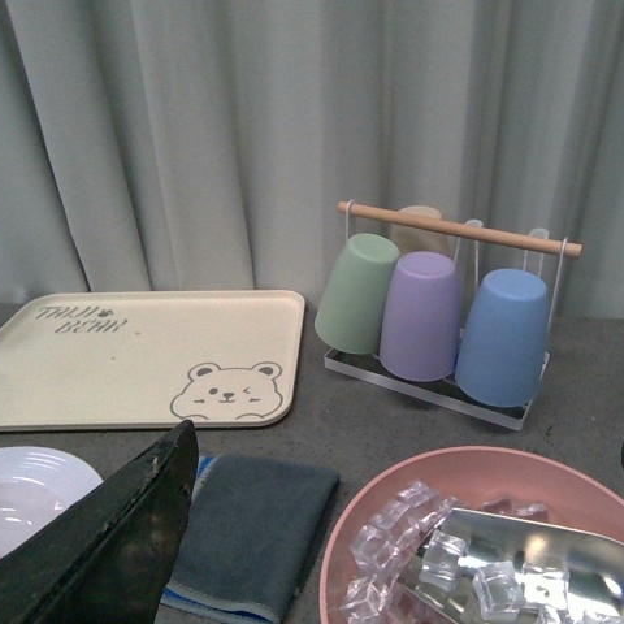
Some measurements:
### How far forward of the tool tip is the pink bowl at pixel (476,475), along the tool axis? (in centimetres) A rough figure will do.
Approx. 18 cm.

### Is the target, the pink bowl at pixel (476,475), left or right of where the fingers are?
Right.

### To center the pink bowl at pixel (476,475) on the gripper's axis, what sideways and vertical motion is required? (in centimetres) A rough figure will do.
Right 7 cm; down 20 cm.

